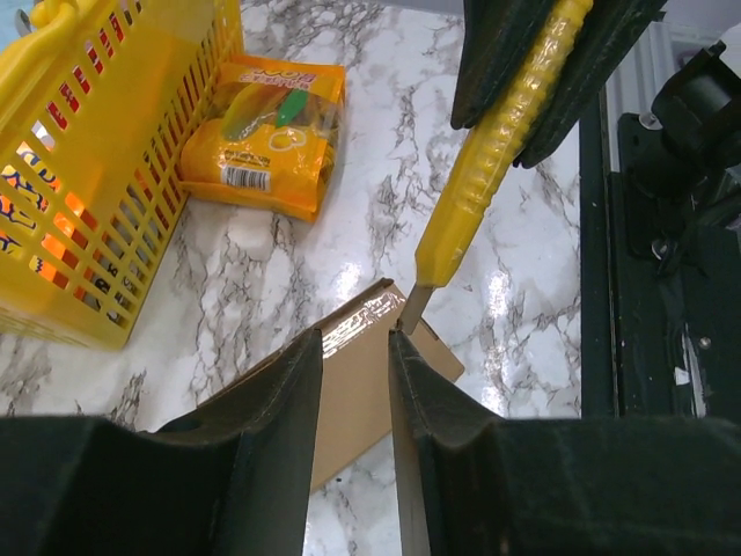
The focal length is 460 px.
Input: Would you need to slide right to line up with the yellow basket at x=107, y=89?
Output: No
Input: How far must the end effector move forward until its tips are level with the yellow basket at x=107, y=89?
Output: Around 202 millimetres to go.
